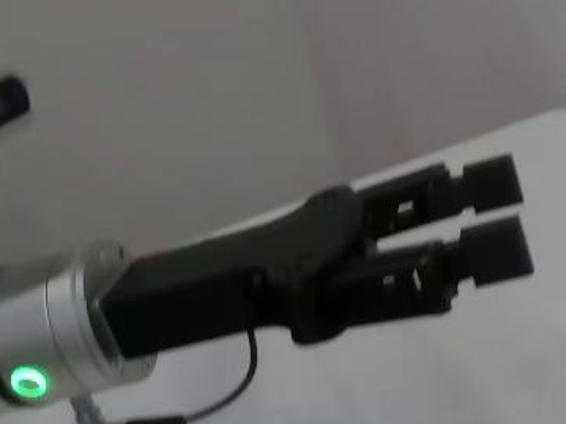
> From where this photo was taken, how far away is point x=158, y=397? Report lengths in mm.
600
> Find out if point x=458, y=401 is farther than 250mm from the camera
yes
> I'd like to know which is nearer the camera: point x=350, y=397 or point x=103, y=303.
point x=103, y=303
